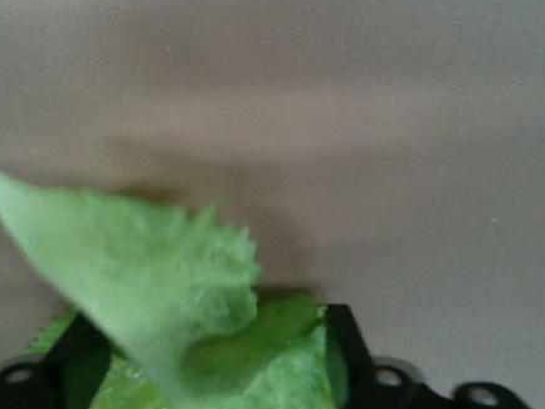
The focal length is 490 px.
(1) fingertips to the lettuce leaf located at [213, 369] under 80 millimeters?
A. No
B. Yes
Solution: B
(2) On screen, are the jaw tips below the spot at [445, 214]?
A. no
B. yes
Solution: B
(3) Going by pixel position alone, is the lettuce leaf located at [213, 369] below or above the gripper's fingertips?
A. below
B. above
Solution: A
